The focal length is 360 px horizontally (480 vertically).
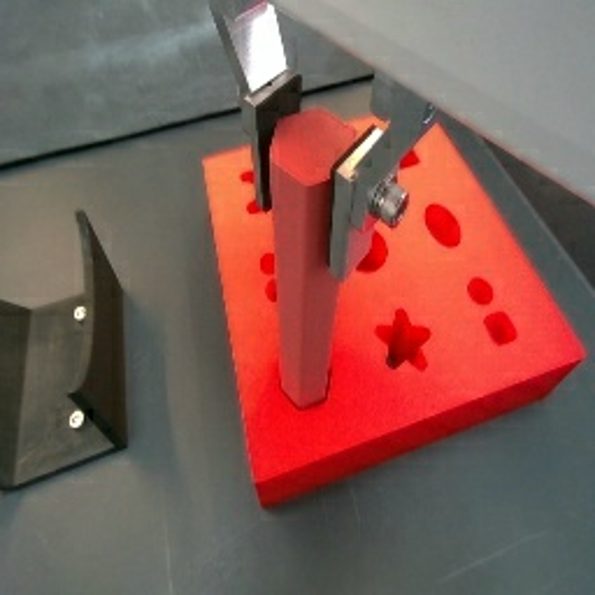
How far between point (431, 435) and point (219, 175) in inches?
9.19

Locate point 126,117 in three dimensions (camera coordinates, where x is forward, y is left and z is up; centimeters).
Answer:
(42.2, 19.2, 15.8)

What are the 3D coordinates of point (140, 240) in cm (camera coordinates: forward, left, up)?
(35.6, 14.8, 4.2)

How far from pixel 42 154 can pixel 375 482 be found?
43.7 centimetres

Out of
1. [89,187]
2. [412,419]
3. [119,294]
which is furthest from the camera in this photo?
[89,187]

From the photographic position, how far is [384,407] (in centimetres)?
22.5

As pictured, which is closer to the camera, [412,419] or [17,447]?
[412,419]

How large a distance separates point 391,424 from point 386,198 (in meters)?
0.14

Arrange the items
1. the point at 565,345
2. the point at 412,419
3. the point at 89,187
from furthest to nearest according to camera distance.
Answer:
the point at 89,187, the point at 565,345, the point at 412,419

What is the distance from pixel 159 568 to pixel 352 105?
0.41 meters

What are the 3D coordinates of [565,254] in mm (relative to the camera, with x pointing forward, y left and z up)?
(339, -260, 30)

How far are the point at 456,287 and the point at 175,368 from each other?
0.731 ft

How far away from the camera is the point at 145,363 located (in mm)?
296

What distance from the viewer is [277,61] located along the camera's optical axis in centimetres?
13.1

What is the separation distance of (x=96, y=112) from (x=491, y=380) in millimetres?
447

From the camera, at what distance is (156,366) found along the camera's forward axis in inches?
11.61

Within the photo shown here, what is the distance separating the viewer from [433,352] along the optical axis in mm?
242

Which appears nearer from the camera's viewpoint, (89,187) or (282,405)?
(282,405)

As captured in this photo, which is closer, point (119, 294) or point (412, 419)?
point (412, 419)

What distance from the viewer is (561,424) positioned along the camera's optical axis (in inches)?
10.55

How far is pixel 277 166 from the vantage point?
12.3 centimetres

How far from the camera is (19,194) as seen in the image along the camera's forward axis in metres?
0.39

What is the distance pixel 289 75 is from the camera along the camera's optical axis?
0.438 feet
